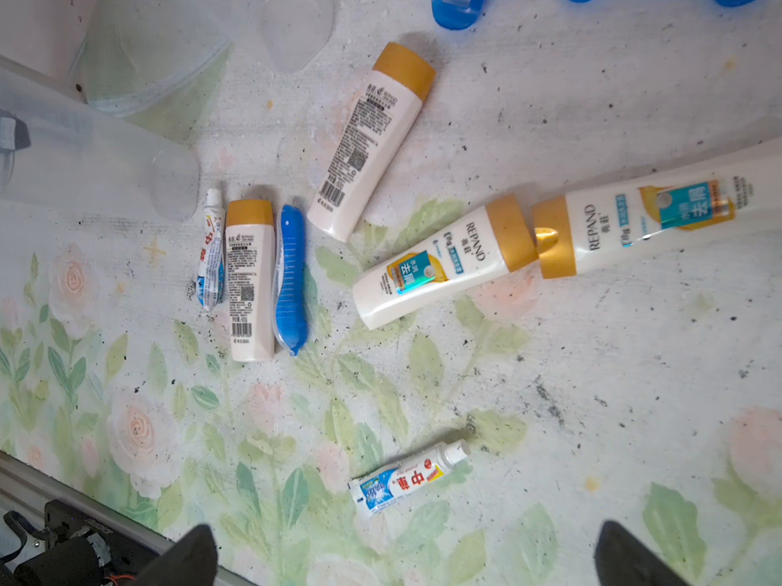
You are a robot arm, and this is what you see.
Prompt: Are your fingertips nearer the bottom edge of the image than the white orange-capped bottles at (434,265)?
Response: yes

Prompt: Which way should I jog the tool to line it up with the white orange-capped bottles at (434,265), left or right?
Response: right

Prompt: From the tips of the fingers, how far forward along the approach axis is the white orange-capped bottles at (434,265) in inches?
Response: 6.4 inches

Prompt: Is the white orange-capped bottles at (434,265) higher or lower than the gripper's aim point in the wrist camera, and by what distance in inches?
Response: up: 0.4 inches

